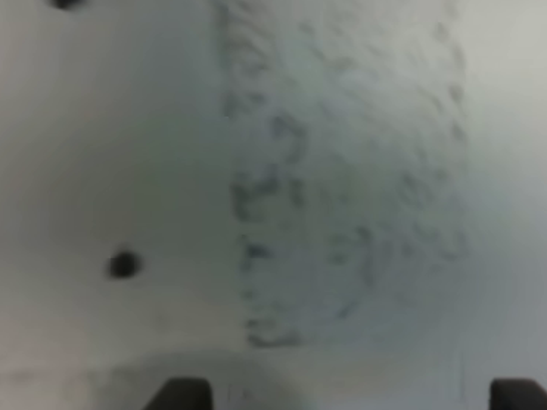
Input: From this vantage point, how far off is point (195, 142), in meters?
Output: Its depth is about 0.225 meters.
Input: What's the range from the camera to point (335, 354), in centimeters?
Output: Its depth is about 23.7 centimeters.
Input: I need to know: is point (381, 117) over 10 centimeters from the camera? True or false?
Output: True.
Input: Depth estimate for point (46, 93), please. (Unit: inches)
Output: It's 8.9 inches away.
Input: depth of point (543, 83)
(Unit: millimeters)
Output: 211 millimeters, roughly.
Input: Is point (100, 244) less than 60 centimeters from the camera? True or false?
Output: True.
